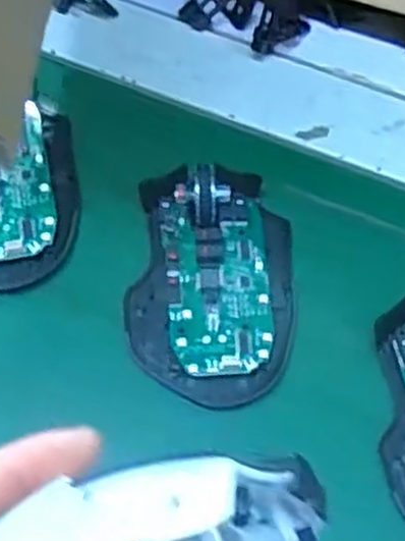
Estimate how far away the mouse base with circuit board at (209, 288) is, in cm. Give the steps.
Opposite edges: (209, 164), (209, 410)
Actual span ≈ 10.9 cm
Span in pixels = 410 - 164 = 246 px
Focal length ≈ 780 px
Depth = focal length * actual span / span in pixels = 780 * 10.9 / 246 = 34.6 cm
